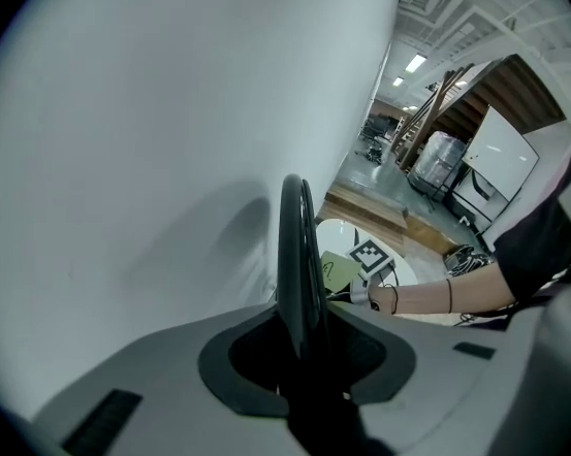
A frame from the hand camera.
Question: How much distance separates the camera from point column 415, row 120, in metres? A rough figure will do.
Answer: 2.7 meters

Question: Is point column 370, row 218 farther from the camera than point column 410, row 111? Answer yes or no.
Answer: no

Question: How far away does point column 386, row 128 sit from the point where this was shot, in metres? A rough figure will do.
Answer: 4.1 meters

